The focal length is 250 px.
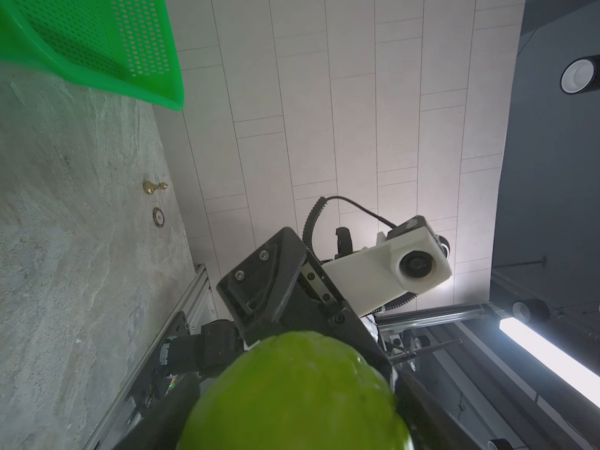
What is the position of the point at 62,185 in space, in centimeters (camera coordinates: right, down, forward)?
(-28.3, -4.4, 29.7)

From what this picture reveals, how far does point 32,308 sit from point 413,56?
0.800 meters

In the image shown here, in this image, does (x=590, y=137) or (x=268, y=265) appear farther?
(x=590, y=137)

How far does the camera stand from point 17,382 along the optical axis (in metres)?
0.215

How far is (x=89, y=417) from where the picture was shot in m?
0.280

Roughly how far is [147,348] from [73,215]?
229 millimetres

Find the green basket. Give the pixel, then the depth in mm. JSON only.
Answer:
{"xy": [102, 47], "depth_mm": 410}

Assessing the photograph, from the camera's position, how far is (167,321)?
47.7 centimetres

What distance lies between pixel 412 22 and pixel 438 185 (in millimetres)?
375

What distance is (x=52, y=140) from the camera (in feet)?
0.968

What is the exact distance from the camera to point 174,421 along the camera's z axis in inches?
2.82

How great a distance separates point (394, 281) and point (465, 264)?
74.5 centimetres

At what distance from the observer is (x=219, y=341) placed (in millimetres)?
437

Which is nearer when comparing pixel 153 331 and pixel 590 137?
pixel 153 331

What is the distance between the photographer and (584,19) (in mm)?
1629

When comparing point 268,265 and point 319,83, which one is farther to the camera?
point 319,83

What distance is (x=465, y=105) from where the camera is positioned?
26.02 inches

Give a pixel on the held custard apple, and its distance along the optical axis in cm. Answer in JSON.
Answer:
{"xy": [297, 392], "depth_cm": 6.6}

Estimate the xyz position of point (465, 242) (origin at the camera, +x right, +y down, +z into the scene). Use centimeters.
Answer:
(50.2, 5.3, 76.8)
